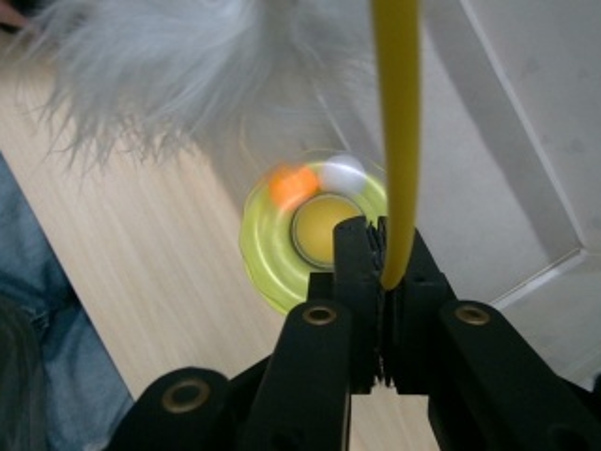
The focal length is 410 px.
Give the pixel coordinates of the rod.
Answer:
(399, 141)

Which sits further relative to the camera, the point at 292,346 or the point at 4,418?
the point at 4,418

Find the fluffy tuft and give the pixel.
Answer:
(153, 64)

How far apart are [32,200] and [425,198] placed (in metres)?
0.421

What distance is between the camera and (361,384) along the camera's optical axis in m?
0.084

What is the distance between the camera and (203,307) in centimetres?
44.6

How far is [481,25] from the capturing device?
474 millimetres

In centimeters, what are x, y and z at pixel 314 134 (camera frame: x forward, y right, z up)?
(46.1, 1.7, 10.3)

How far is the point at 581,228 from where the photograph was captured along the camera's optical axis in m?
0.464

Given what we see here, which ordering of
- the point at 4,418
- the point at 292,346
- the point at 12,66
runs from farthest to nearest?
the point at 12,66
the point at 4,418
the point at 292,346

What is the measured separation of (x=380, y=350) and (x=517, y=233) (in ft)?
1.472

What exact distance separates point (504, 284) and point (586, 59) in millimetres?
251

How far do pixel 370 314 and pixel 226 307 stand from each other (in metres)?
0.383

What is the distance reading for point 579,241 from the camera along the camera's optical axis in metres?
0.468

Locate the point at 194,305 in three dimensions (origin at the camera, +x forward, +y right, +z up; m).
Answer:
(0.446, -0.112, -0.085)

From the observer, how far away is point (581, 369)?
0.286m

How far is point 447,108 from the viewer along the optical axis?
1.547 ft

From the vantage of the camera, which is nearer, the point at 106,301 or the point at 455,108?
the point at 106,301

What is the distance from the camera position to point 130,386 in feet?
1.437
